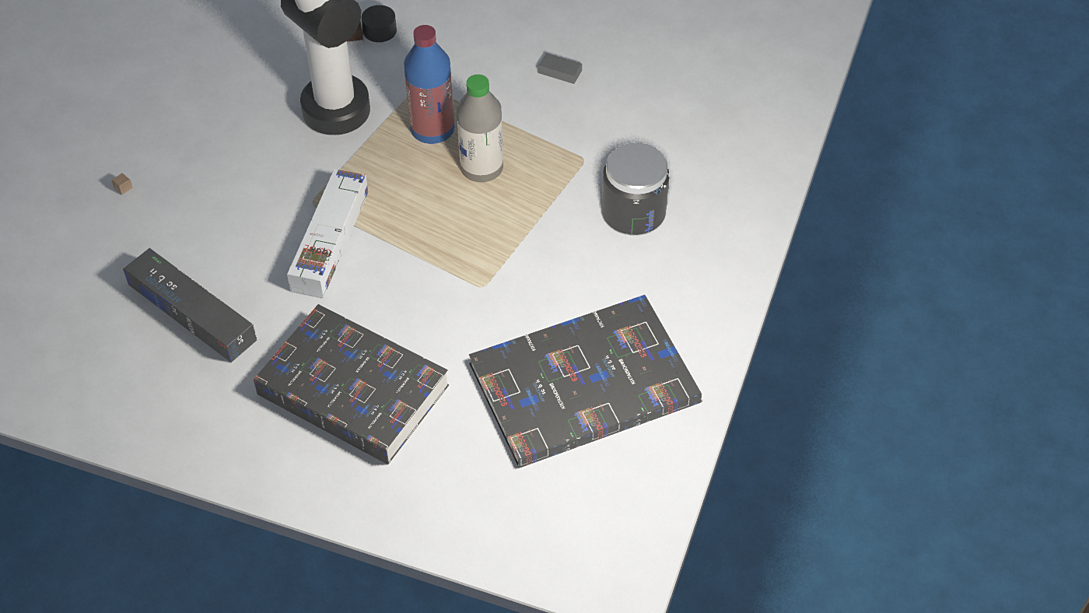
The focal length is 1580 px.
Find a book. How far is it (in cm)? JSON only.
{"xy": [352, 383], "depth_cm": 195.2}
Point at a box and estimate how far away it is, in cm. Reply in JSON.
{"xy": [327, 233], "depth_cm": 208.8}
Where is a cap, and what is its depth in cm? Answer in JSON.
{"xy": [379, 23], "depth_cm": 234.3}
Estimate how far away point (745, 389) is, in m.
2.760
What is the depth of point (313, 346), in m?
1.985
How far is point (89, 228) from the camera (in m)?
2.145
